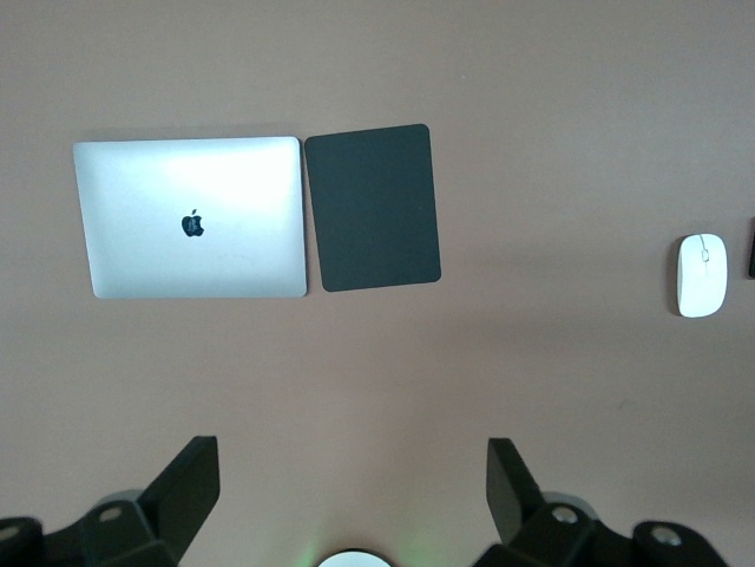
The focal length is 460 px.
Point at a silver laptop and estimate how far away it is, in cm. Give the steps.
Position in the image: (186, 217)
Endpoints: (84, 222), (303, 216)
Span in the image = sqrt((303 - 84)^2 + (222 - 216)^2) = 219 px
Actual span: about 30.5 cm
Distance = focal length * actual span / span in the image = 460 * 30.5 / 219 = 64.1 cm
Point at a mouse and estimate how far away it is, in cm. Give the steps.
Position in the image: (703, 272)
Endpoints: (702, 234), (702, 315)
Span in the image = 315 - 234 = 81 px
Actual span: about 11.1 cm
Distance = focal length * actual span / span in the image = 460 * 11.1 / 81 = 63.0 cm
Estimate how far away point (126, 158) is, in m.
0.605
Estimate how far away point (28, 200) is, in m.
0.625
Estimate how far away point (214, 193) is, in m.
0.609
